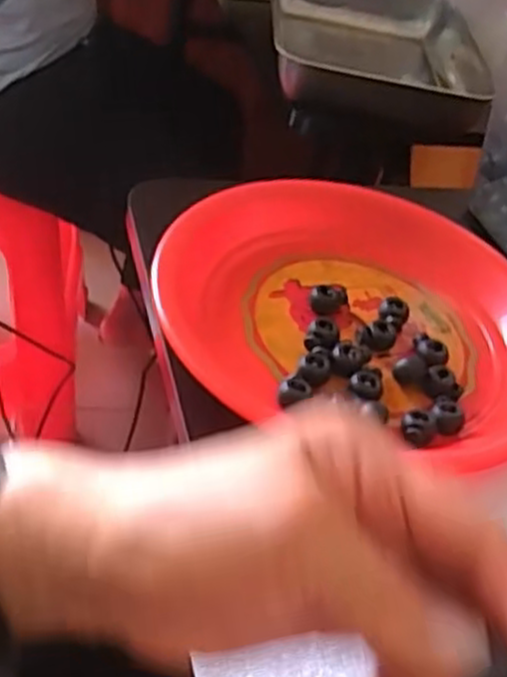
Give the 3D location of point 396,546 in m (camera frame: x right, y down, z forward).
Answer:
(0.040, 0.058, 0.219)

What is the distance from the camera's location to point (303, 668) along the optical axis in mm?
289

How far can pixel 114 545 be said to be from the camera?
219mm

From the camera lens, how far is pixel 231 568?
210 millimetres

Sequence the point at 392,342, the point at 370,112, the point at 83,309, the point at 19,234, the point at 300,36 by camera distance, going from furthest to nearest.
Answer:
the point at 83,309
the point at 19,234
the point at 300,36
the point at 370,112
the point at 392,342

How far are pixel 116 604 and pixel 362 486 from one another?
0.079m

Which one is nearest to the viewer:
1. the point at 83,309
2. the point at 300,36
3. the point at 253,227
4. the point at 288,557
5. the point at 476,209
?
the point at 288,557

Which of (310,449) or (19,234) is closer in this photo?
(310,449)

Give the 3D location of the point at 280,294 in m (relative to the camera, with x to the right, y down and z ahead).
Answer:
(0.016, -0.026, 0.460)

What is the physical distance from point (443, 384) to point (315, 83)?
1.055ft

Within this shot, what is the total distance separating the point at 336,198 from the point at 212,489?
12.79 inches

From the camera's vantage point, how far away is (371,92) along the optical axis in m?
0.629

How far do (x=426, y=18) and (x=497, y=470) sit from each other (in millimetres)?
600

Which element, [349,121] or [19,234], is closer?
[349,121]

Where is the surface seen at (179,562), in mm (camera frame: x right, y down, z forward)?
(-20, 60, 213)

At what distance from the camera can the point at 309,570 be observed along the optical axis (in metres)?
0.208

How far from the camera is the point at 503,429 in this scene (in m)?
0.392

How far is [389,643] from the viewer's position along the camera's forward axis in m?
0.215

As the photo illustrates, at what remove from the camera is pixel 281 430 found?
0.769 ft

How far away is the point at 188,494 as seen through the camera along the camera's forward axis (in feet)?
0.738

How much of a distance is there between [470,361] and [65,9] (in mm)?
676

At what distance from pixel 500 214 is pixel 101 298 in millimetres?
1080

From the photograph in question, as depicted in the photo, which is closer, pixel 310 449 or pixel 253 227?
pixel 310 449
